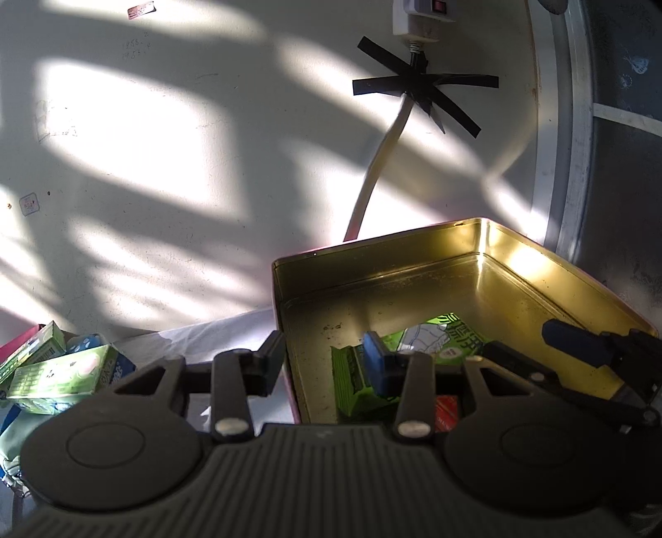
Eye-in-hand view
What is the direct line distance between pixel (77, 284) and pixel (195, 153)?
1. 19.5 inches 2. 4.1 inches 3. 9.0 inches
3
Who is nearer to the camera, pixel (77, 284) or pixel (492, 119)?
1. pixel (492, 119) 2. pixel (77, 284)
2
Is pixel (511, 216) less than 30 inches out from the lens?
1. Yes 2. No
1
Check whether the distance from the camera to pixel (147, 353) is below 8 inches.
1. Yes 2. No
2
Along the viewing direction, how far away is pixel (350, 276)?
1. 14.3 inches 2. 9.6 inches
1
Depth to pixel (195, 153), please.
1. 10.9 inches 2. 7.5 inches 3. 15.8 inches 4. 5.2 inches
1
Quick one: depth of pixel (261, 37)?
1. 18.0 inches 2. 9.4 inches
2
